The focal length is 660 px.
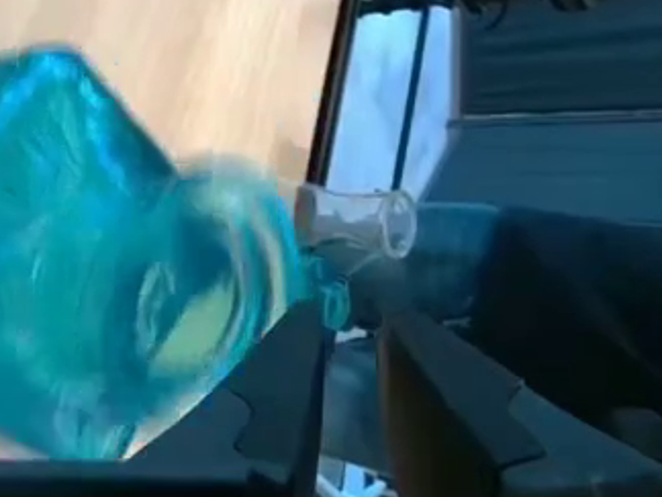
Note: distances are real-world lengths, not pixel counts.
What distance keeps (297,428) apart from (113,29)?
20.9 cm

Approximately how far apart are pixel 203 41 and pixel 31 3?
0.266ft

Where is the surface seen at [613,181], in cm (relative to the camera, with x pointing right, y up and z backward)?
(100.0, 24.3, -241.2)

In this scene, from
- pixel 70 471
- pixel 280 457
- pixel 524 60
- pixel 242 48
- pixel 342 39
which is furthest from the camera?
pixel 524 60

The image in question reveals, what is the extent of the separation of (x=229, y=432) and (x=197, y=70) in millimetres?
232

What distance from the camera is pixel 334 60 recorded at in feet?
2.046

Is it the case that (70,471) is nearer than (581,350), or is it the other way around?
(70,471)

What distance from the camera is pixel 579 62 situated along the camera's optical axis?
256.4 centimetres

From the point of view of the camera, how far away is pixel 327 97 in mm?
619

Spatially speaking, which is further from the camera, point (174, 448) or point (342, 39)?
point (342, 39)

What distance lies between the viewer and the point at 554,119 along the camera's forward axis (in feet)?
8.580

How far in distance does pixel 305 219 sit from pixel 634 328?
1.504ft

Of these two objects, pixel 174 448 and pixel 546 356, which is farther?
pixel 546 356

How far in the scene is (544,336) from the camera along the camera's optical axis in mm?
806

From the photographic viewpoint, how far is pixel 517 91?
2.711 meters

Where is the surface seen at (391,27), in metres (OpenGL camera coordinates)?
(0.218, 0.813, -2.414)

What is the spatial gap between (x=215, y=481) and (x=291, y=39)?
0.312 m

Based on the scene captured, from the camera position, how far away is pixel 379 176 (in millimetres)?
2430

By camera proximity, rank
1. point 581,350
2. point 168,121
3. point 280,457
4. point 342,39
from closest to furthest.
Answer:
point 280,457 → point 168,121 → point 342,39 → point 581,350

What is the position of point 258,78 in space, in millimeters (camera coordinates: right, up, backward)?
(-34, 80, -306)

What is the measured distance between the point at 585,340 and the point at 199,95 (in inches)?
25.03

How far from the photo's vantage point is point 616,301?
782mm

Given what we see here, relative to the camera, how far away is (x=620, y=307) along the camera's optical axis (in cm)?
77.7
